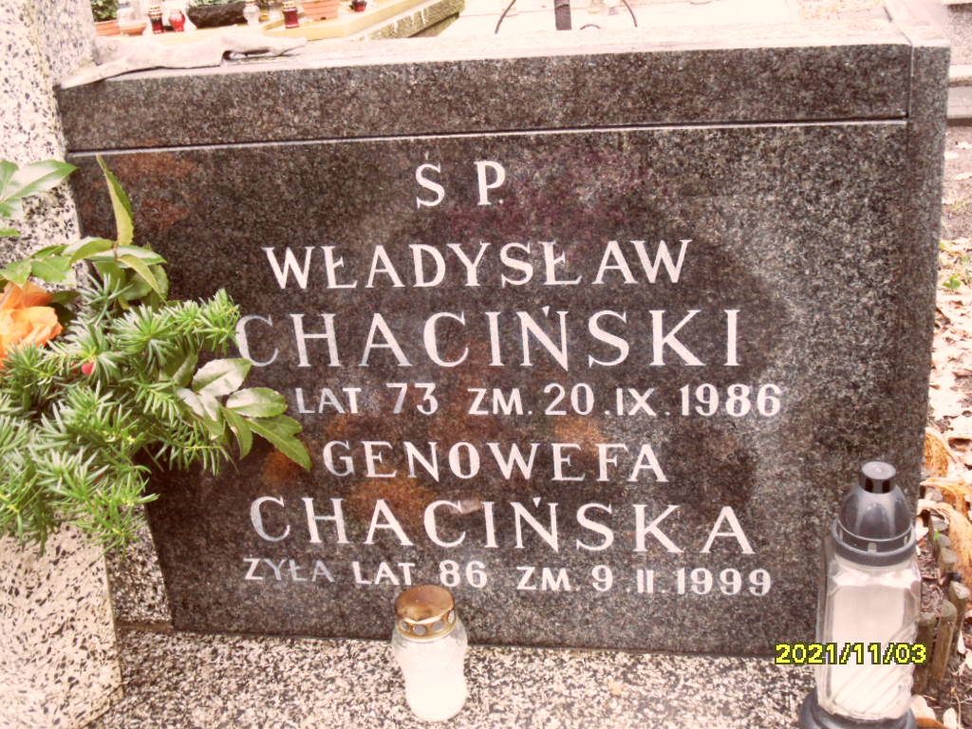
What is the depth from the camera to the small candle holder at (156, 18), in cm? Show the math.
Edges: (154, 0), (156, 33)
True size parallel to the image plane ≈ 16.2 cm
Size in the image = √((156 - 154)² + (33 - 0)²) = 33 px
Focal length ≈ 1120 px
Depth = focal length · true size / size in the image = 1120 · 16.2 / 33 = 549.8 cm
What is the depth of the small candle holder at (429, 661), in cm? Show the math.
Edges: (430, 584), (429, 722)
True size parallel to the image plane ≈ 13.2 cm
Size in the image = √((430 - 429)² + (722 - 584)²) = 138 px
Depth = focal length · true size / size in the image = 1120 · 13.2 / 138 = 107.1 cm
